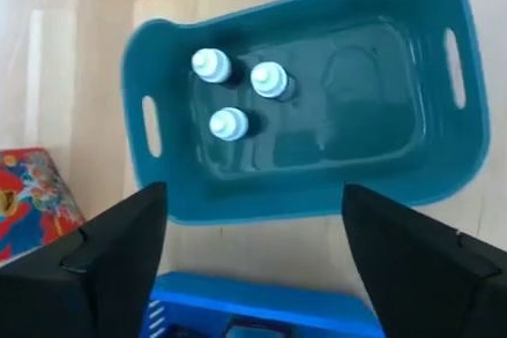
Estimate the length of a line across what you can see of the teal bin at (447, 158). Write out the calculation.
Physical size ≈ 15.9 cm
Opposite edges: (127, 125), (481, 64)
Size in the image = √((481 - 127)² + (125 - 64)²) = 359 px
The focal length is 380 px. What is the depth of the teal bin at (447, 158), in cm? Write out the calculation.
Depth = focal length · physical size / size in the image = 380 · 15.9 / 359 = 16.8 cm
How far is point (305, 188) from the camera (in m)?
0.203
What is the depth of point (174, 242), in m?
0.251
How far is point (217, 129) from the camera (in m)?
0.192
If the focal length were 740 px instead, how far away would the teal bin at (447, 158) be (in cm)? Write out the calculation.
Depth = focal length · physical size / size in the image = 740 · 15.9 / 359 = 32.8 cm
